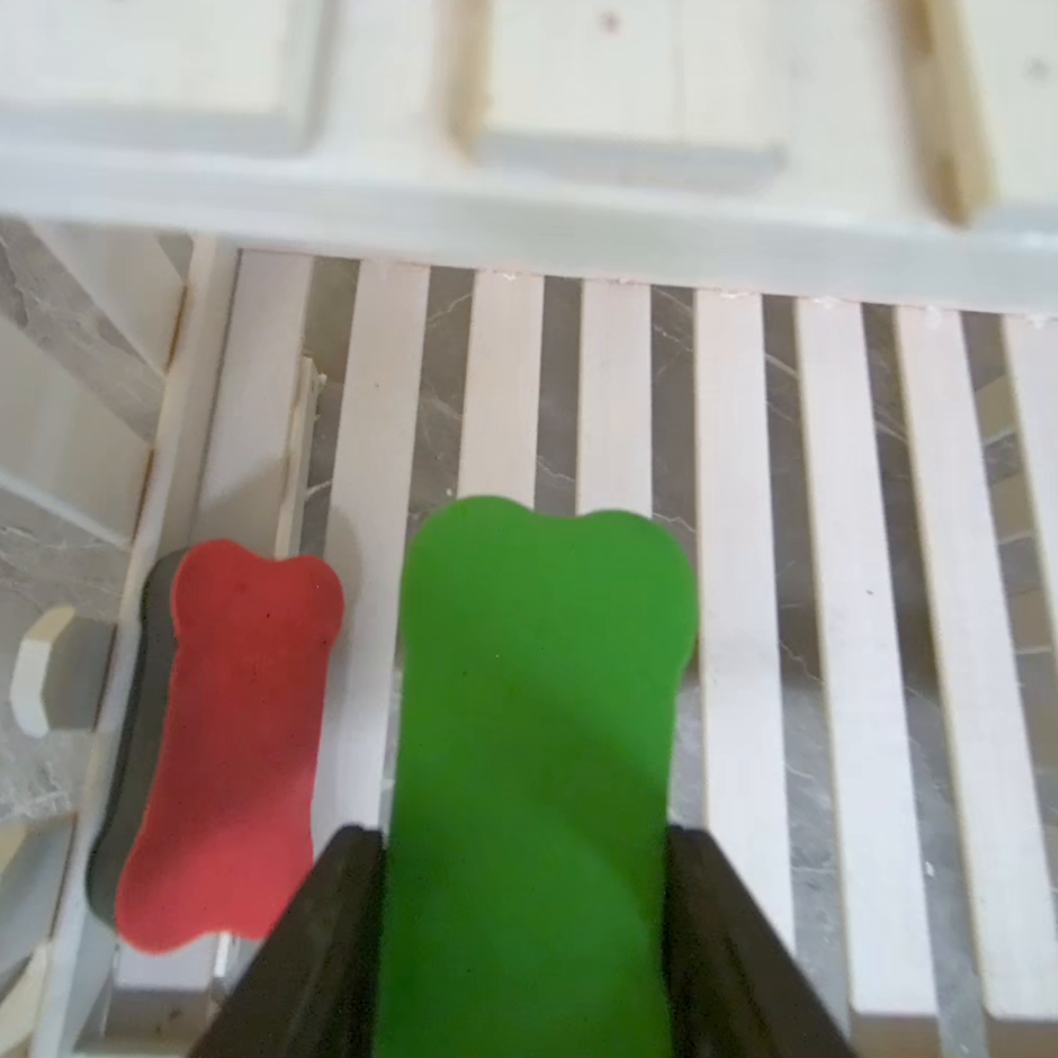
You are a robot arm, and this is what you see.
need width of the red eraser at (x=232, y=745)

3.0 cm

Estimate the distance from the camera to the green whiteboard eraser at (x=535, y=724).

9.1 cm

